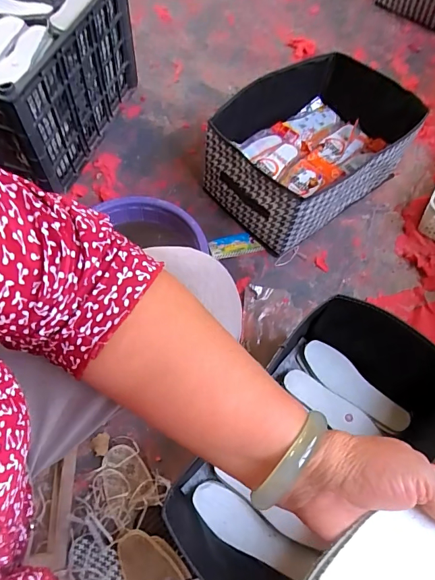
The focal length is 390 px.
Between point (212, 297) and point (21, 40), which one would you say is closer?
point (212, 297)

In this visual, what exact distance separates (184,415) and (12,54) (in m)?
0.955

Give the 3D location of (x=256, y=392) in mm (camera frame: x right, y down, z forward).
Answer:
(25, 68, 246)

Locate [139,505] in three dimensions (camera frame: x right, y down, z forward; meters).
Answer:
(-0.135, 0.380, 0.644)

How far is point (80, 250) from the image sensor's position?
24.8cm

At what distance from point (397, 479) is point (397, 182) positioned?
3.269 feet

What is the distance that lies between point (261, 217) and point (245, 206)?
0.166 feet

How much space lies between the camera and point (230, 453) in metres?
0.242

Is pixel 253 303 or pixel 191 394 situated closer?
pixel 191 394

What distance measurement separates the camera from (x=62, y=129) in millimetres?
971

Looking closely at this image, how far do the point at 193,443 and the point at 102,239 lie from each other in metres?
0.147

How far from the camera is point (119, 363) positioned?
0.819ft

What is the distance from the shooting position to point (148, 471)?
679mm

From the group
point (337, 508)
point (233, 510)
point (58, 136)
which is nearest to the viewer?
point (337, 508)

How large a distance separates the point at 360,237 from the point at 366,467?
2.669 feet

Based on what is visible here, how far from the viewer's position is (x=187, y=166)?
3.669ft

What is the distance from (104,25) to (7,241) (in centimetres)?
100.4

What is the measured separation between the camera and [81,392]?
0.349 metres

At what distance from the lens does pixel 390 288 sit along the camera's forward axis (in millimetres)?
917

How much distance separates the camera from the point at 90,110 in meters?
1.053

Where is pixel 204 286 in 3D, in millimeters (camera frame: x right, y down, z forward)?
(-11, 0, 336)

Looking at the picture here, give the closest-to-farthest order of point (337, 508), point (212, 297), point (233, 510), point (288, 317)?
point (337, 508) < point (212, 297) < point (233, 510) < point (288, 317)

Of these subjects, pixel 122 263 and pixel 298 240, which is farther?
pixel 298 240
